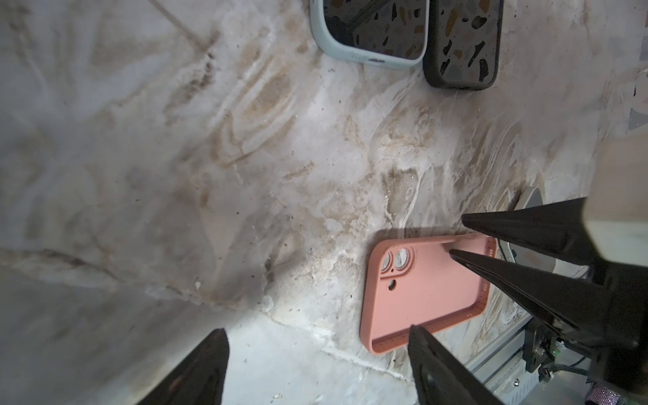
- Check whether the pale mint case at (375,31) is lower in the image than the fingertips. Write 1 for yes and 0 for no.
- 0
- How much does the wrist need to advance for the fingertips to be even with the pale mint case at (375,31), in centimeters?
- 8.4cm
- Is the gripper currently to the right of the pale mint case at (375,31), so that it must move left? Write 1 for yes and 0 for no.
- 0
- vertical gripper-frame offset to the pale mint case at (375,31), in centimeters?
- 11.4cm up
